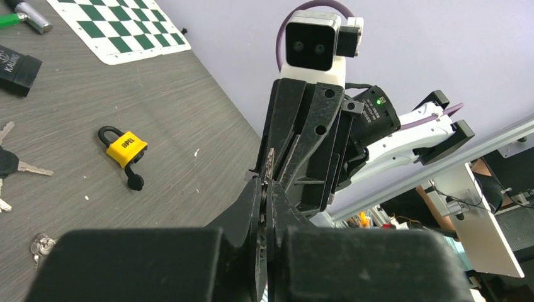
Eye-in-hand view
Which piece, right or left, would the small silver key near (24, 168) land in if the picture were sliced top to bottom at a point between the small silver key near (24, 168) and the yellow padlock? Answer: left
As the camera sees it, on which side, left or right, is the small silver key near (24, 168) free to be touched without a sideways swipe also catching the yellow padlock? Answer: left
